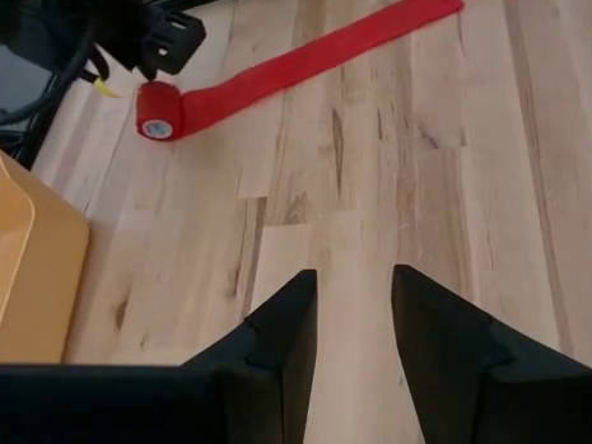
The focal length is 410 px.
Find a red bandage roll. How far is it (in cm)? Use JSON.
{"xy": [158, 111], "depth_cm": 44.5}
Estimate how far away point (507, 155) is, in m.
0.324
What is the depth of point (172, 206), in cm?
42.2
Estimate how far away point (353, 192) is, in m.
0.356
